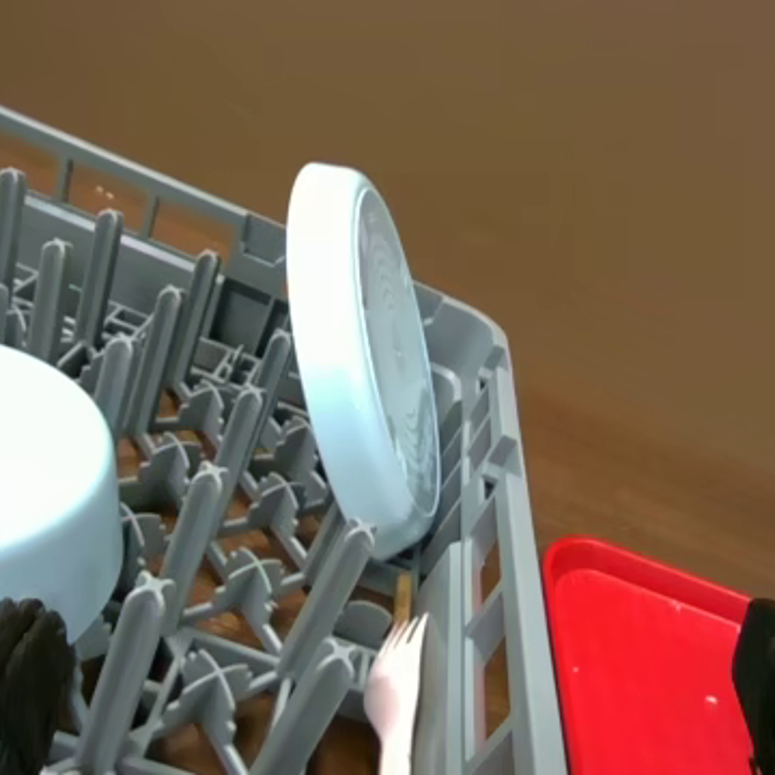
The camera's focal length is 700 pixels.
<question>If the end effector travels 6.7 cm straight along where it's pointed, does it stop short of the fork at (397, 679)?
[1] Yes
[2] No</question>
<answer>1</answer>
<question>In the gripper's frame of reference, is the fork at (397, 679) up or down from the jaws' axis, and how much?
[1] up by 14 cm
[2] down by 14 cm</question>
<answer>2</answer>
